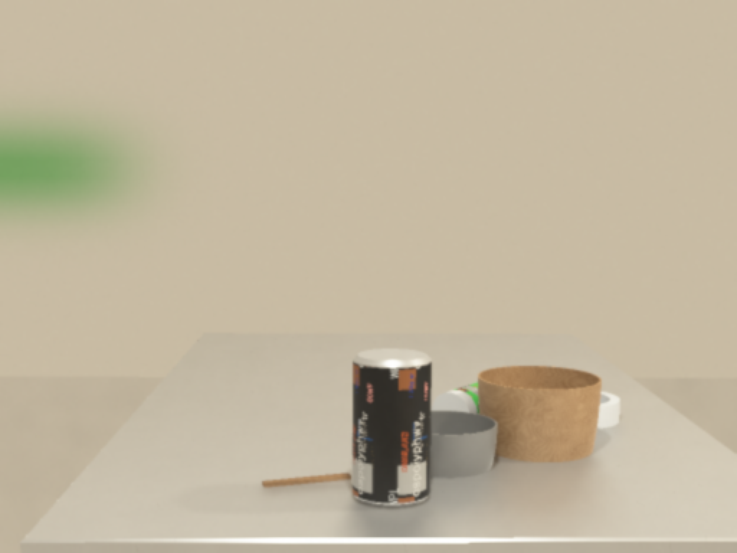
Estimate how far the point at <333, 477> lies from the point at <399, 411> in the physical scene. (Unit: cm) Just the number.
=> 12.2
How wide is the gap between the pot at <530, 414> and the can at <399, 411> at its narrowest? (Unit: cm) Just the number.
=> 12.6
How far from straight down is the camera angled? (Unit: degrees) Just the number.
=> 84
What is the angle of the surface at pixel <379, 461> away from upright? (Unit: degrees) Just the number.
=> 0
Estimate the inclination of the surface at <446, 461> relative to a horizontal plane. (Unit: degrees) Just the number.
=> 82
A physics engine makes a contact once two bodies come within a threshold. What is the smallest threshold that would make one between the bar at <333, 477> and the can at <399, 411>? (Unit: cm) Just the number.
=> 2.7
